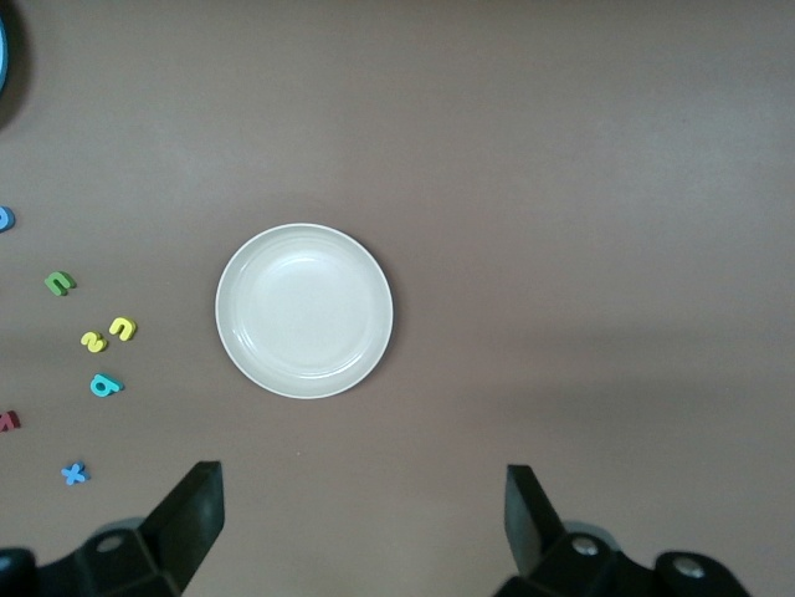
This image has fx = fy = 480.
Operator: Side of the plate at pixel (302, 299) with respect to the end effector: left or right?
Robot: Left
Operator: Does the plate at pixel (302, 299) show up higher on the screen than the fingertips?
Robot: Yes
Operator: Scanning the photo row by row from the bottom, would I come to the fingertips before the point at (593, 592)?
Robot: No
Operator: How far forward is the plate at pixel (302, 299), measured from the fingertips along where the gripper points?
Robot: 15.6 in
